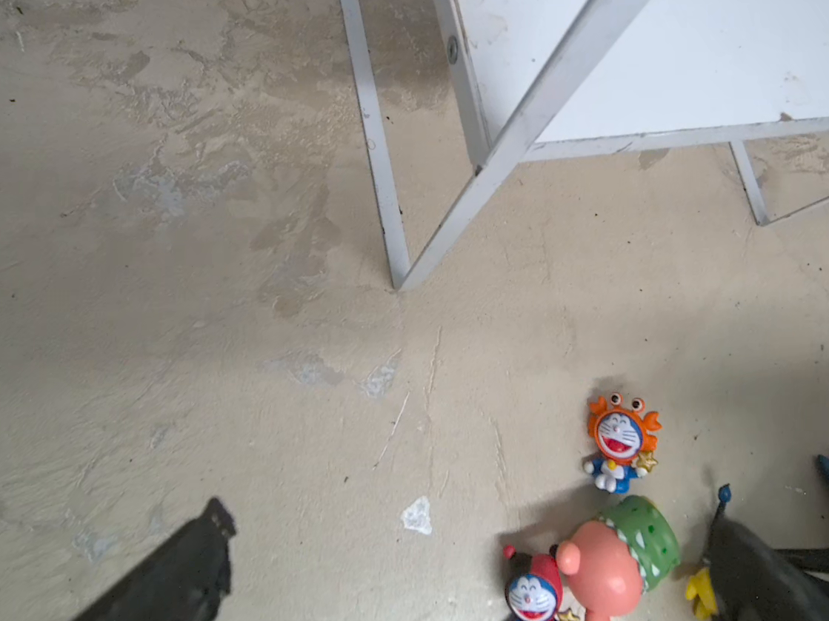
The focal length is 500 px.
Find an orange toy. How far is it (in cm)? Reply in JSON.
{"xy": [623, 432], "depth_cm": 28.1}
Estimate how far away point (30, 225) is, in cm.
25.0
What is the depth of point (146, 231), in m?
0.264
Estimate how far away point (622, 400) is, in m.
0.296
